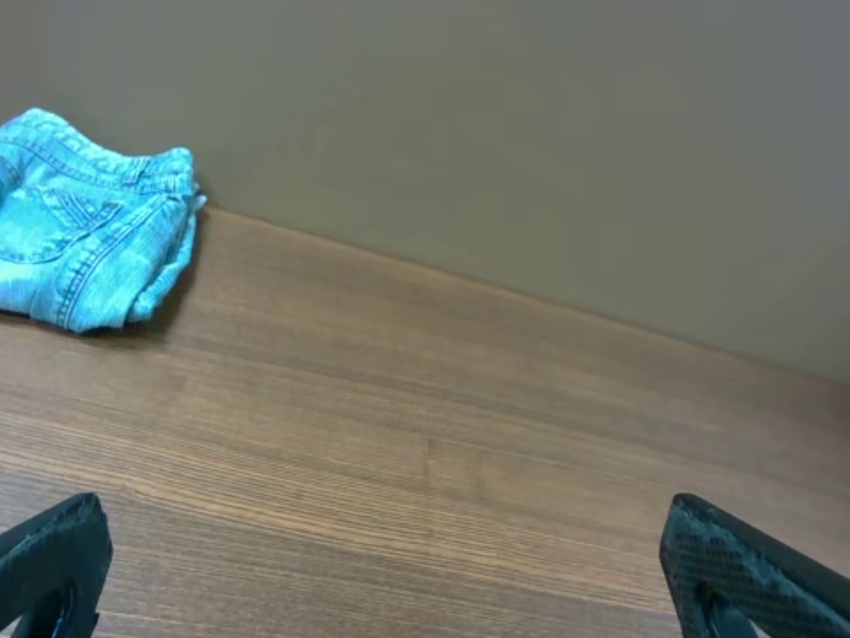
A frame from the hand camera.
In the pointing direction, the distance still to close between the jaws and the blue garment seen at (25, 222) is 339 millimeters.
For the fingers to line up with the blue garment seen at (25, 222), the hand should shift 270 millimeters left.
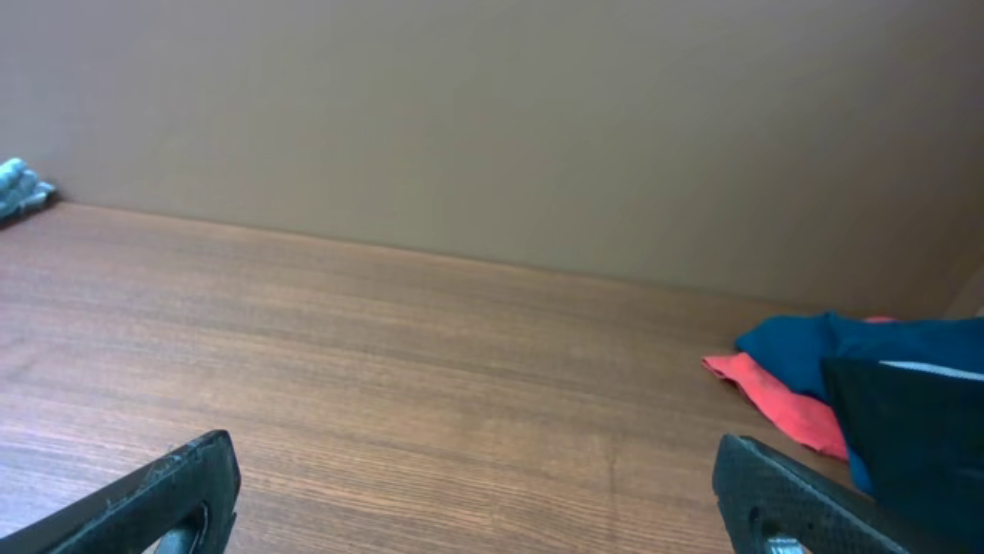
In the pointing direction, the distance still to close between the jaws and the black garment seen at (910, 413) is 210 millimeters.
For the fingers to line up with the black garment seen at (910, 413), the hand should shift 301 millimeters right.
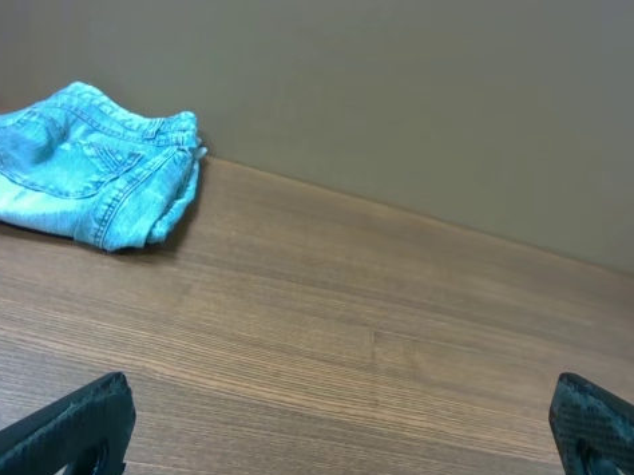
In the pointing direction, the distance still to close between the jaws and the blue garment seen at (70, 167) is 342 millimeters.
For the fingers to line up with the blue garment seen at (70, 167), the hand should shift 273 millimeters left.
